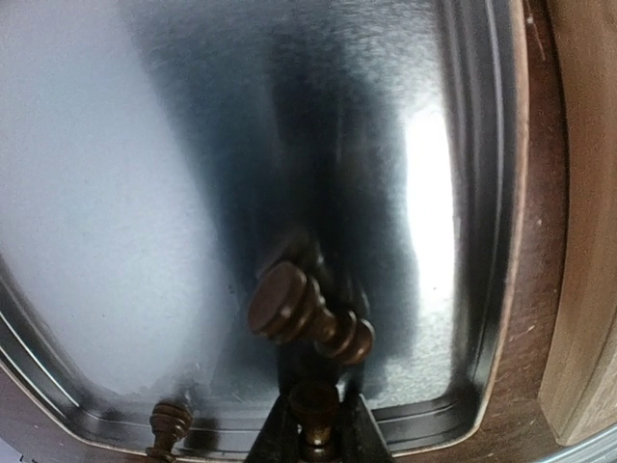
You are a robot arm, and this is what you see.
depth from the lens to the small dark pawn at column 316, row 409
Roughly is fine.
approximately 7 centimeters
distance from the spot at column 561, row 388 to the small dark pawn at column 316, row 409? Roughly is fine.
approximately 8 centimeters
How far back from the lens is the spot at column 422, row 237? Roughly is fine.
approximately 6 centimeters
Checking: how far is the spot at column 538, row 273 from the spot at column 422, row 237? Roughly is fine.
approximately 4 centimeters
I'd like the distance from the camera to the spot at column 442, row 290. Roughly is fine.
approximately 7 centimeters
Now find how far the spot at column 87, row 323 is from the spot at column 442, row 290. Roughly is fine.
approximately 10 centimeters
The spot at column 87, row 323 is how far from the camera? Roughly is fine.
approximately 8 centimeters
